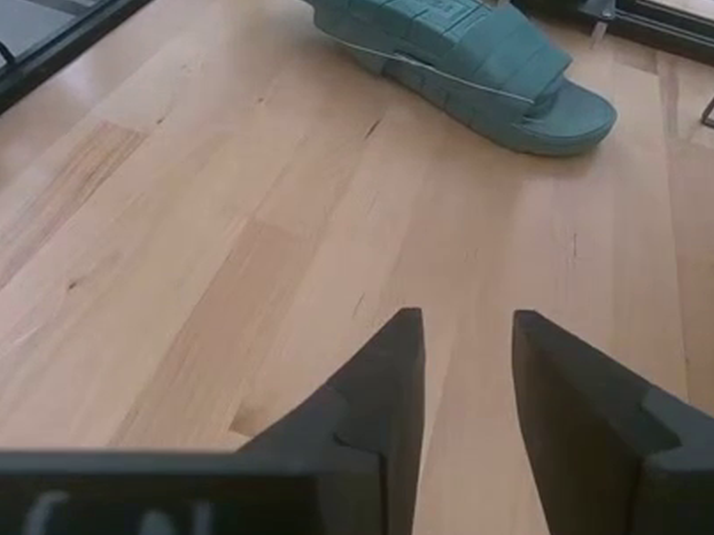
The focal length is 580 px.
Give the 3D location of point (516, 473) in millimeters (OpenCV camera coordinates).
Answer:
(81, 104, 285)

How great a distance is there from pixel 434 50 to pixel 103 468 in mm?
449

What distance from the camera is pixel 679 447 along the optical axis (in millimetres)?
58

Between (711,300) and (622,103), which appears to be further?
(622,103)

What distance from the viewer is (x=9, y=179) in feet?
1.196

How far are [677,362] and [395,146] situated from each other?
24.4 cm

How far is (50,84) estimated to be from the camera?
1.398 ft

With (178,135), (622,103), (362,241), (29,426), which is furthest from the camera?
(622,103)

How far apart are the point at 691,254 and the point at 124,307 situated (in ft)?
1.249

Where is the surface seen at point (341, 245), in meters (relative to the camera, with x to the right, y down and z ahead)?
(-0.009, -0.014, 0.365)

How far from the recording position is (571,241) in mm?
394

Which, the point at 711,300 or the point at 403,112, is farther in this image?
the point at 403,112

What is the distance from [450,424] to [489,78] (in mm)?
267

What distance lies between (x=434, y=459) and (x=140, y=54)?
38.2 cm

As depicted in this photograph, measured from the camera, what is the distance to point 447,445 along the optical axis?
290 mm

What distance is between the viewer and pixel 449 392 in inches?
12.13

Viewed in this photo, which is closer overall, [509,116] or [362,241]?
[362,241]

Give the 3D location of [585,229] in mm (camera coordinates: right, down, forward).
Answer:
(166, -28, 404)

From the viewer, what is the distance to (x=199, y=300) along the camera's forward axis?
0.327 metres

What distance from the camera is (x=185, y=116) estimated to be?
1.389 ft

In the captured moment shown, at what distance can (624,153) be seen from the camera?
0.470m

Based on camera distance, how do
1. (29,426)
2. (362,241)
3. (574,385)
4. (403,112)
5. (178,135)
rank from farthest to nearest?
(403,112)
(178,135)
(362,241)
(29,426)
(574,385)

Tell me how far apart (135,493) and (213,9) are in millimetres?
557
